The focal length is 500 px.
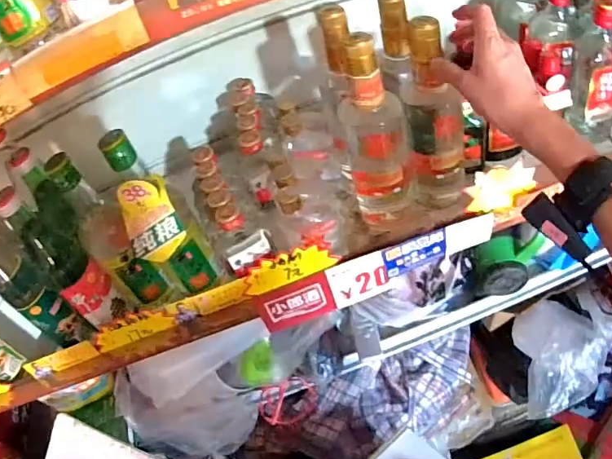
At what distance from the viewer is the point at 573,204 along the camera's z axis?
0.374 m

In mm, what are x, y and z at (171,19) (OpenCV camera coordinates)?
(-97, -158, 338)

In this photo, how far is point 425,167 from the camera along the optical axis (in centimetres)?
59.6

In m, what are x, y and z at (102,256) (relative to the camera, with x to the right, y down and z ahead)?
(-0.231, 0.026, 0.540)

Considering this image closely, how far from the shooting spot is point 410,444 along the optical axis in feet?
2.846

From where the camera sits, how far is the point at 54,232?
1.777ft

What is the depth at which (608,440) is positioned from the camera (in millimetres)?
1183

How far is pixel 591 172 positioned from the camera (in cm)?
35.4

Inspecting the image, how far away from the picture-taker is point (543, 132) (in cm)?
38.4

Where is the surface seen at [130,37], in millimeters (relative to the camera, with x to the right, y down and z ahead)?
(-128, -146, 338)

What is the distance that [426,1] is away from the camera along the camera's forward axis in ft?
2.444

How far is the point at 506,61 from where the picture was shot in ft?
1.367
